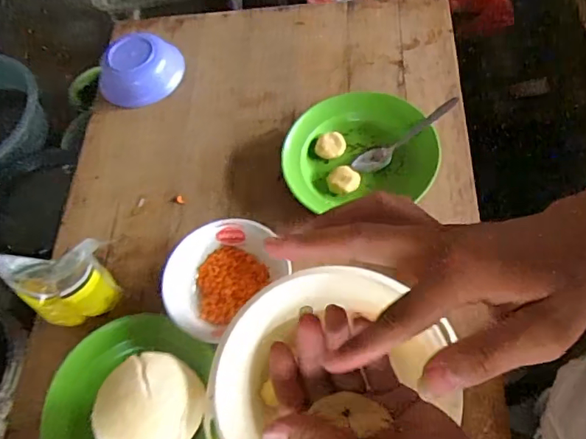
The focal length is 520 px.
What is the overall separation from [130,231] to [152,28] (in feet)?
1.337

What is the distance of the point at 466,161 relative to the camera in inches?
28.24

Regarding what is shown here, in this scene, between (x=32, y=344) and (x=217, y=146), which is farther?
(x=32, y=344)

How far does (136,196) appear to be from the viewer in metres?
0.773

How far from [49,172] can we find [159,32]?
2.851 ft

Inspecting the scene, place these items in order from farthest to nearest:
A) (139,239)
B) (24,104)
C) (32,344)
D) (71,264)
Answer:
(24,104), (32,344), (139,239), (71,264)

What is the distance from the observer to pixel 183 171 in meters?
0.788

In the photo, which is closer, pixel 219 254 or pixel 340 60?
pixel 219 254

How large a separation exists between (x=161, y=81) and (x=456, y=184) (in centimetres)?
49.8

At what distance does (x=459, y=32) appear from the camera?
1761 millimetres

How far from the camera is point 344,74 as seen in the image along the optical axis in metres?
0.826

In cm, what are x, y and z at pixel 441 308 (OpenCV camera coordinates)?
(7.6, 4.6, 26.3)

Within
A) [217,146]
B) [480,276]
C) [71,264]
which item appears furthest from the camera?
[217,146]

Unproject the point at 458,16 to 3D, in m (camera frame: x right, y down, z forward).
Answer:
(0.574, -0.706, 1.794)

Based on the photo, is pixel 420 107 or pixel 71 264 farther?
pixel 420 107

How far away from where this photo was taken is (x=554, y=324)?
0.255 m

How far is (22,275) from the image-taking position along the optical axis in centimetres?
61.4

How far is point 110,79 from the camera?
851mm

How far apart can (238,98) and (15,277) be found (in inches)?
16.29

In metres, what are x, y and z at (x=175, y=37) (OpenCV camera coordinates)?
(-0.208, -0.322, 0.910)

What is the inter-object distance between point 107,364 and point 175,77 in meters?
0.483

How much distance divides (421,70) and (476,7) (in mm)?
1206

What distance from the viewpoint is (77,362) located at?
0.611m
